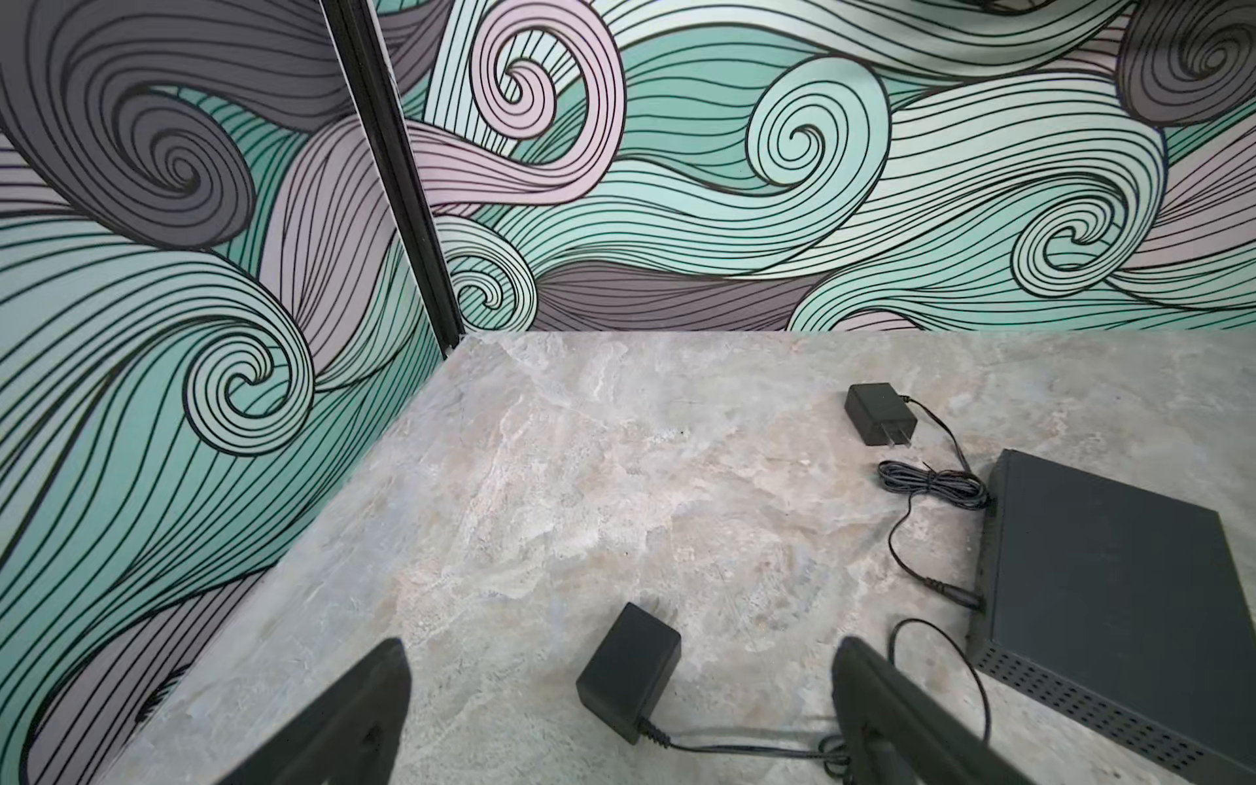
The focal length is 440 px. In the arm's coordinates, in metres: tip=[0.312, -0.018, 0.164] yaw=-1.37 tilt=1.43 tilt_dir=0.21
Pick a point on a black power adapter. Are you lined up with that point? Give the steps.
Black power adapter: at (628, 672)
Spot straight below the gripper: below the image
Gap right in the image ≈ -0.003 m
Gap up in the image ≈ 0.062 m
Image right, in the arm's axes = (cos(yaw), sin(yaw)) = (cos(-1.37), sin(-1.37)) = (0.199, -0.980)
Image up, in the arm's axes = (-sin(yaw), cos(yaw)) = (0.980, 0.199)
Move = gap right × image right + gap up × image up = -0.003 × (0.199, -0.980) + 0.062 × (0.980, 0.199) = (0.060, 0.015) m
New position = tip + move = (0.312, -0.018) + (0.060, 0.015) = (0.372, -0.003) m
Length of the move = √(0.060² + 0.015²) = 0.062 m
Lined up (within 0.02 m)? 0.062 ≥ 0.02, so no
